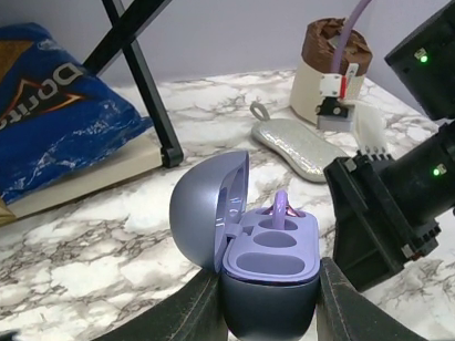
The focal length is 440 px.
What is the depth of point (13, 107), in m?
0.456
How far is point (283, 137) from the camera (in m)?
0.616
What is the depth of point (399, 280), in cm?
47.7
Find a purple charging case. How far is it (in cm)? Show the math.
Position in the image: (262, 249)
Endpoints: (202, 161), (307, 329)
Apparent size = sqrt((307 - 202)^2 + (329 - 161)^2) = 198 px
Physical size ≈ 5.6 cm
Distance from the camera = focal length * physical size / apparent size = 440 * 5.6 / 198 = 12.4 cm
